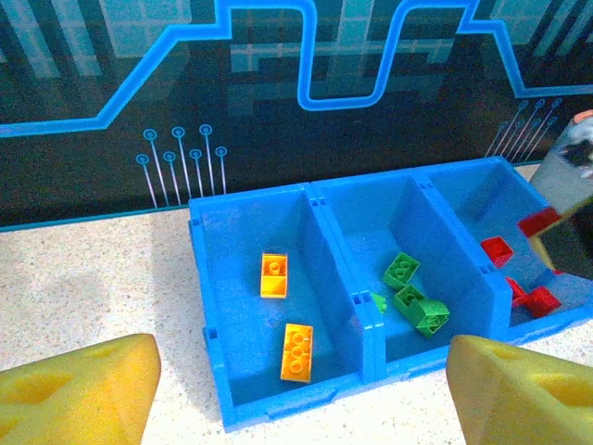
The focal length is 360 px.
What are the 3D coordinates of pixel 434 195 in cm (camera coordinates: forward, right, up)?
(47.0, 18.0, 3.5)

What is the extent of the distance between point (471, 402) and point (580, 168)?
0.290m

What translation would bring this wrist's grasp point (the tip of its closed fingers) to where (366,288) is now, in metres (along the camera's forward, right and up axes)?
(0.274, 0.070, -0.034)

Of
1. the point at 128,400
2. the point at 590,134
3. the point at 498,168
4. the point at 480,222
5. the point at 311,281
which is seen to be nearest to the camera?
the point at 128,400

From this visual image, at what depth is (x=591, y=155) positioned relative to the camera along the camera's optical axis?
27.7cm

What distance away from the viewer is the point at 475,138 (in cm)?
65.3

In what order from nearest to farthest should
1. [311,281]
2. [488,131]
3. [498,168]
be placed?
[311,281]
[498,168]
[488,131]

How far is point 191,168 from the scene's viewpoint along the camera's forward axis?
0.541m

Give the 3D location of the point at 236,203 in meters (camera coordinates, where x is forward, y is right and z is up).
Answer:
(0.437, -0.072, 0.022)

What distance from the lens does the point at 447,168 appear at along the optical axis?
0.512 metres

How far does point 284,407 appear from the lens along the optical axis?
34.5cm

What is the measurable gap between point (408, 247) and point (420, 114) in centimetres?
22.1

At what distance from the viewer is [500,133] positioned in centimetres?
66.2

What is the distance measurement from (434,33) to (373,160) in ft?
0.702

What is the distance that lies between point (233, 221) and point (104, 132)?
20.5 cm

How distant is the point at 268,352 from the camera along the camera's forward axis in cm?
42.5

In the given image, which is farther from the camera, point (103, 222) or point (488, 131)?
point (488, 131)

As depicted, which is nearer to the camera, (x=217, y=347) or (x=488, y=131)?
(x=217, y=347)

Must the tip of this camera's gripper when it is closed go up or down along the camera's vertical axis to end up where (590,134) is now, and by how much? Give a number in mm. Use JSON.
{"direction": "up", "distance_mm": 101}

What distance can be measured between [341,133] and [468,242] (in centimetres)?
25.5

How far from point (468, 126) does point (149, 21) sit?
52.1 cm

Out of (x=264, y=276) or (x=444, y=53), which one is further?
(x=444, y=53)

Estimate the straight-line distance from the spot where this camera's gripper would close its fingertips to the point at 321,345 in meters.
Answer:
0.362

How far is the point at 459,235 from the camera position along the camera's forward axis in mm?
426

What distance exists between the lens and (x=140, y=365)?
3.30 inches

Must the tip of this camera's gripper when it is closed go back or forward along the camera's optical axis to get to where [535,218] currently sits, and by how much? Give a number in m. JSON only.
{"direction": "forward", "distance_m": 0.250}

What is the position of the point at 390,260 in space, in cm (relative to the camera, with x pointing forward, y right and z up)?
(52.9, 13.8, -5.6)
